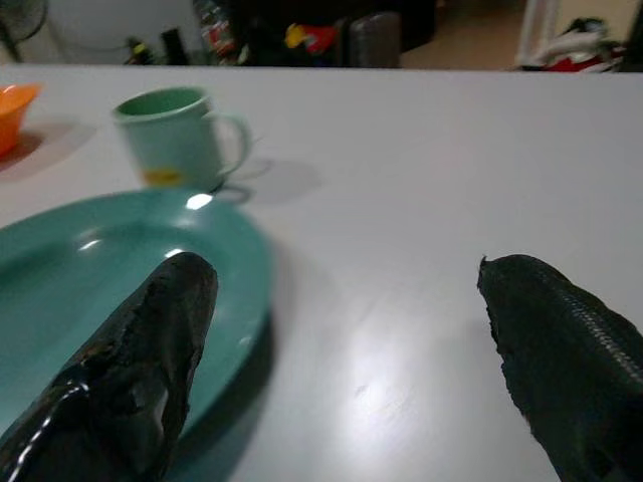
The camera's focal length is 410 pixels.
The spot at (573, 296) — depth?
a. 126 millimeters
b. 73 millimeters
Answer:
b.
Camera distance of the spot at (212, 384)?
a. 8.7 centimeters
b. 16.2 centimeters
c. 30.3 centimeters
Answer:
b.
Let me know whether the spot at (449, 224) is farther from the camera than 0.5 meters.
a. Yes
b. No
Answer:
b.
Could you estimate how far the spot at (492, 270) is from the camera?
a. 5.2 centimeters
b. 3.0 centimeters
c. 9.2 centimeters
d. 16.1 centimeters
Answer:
c.
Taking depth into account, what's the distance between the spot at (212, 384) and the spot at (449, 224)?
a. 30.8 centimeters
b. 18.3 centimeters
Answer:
b.
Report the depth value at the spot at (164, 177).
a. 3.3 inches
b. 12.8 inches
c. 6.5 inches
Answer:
b.
